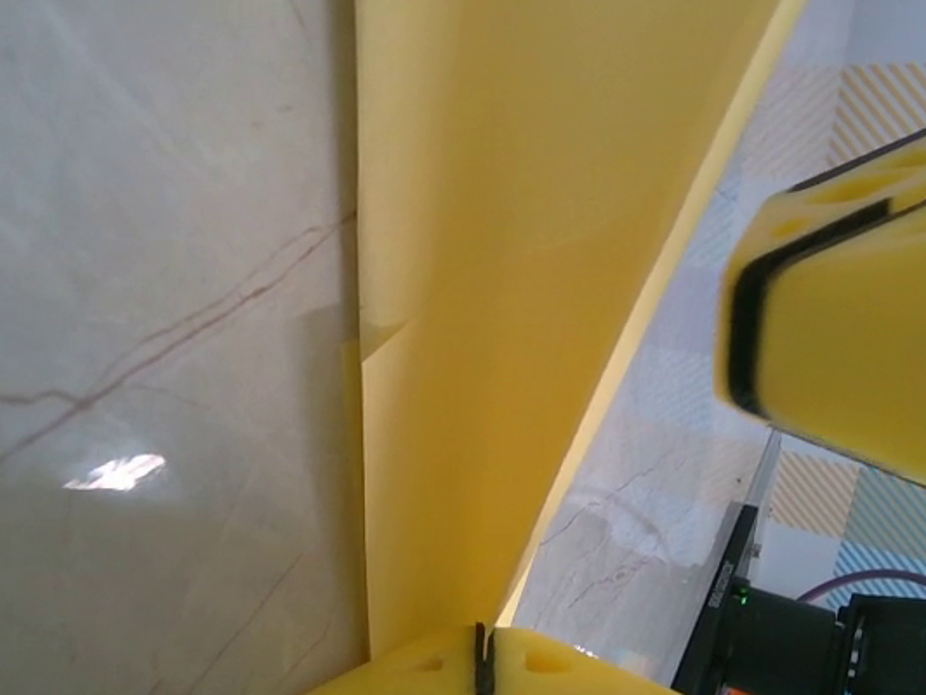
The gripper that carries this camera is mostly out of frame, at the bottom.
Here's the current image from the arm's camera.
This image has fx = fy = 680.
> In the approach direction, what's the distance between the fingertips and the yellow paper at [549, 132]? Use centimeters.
1.4cm
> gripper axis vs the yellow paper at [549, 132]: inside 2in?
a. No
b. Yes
a
